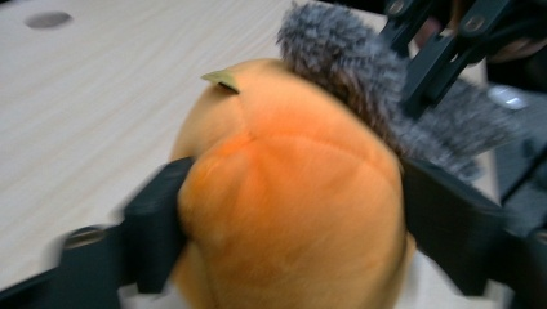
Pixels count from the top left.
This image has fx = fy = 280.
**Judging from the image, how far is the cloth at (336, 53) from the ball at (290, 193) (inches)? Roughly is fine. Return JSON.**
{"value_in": 2}

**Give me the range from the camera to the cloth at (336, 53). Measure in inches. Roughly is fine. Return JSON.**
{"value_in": 4}

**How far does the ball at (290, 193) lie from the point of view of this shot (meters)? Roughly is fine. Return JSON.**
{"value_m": 0.07}

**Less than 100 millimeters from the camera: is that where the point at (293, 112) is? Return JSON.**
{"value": true}

